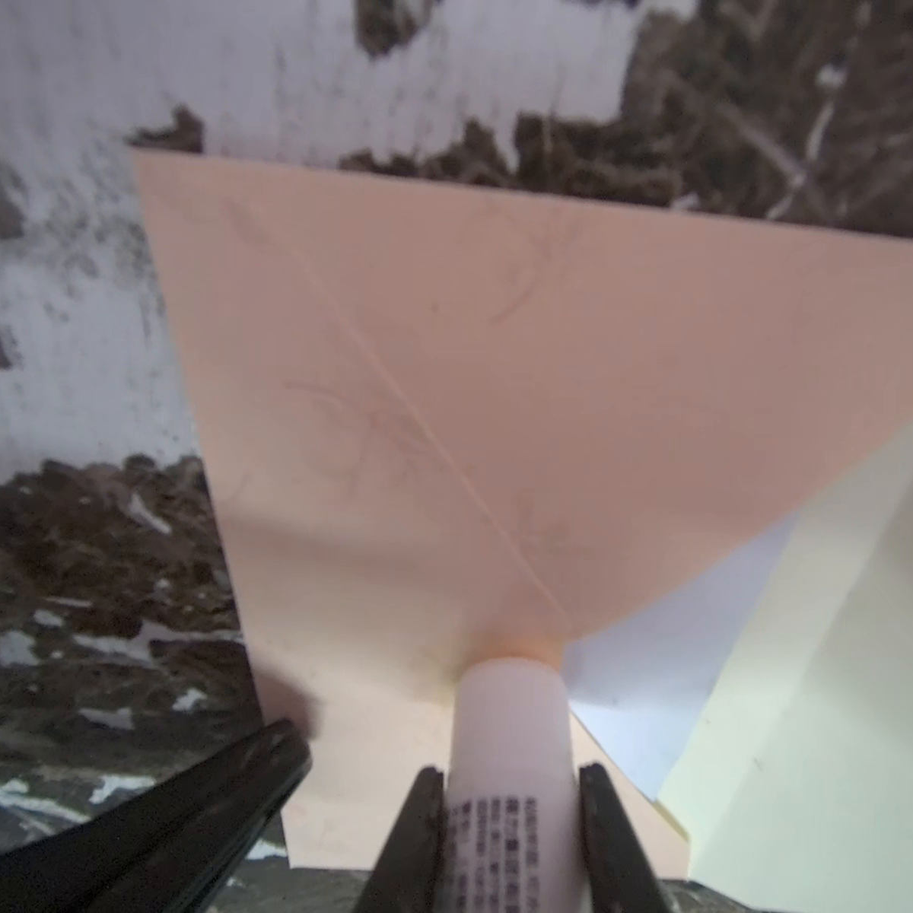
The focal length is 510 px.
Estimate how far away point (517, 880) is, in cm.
7.2
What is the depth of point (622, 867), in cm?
6.6
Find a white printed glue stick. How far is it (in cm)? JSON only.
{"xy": [513, 815], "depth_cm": 7.7}
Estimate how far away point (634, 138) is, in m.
0.06
